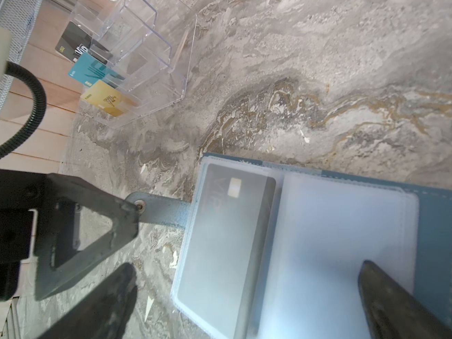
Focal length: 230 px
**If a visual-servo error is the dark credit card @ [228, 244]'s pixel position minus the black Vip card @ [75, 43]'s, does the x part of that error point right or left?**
Right.

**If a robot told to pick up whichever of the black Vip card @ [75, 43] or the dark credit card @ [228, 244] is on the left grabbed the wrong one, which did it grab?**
The dark credit card.

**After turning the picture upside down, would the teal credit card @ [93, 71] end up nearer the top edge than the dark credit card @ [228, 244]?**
No.

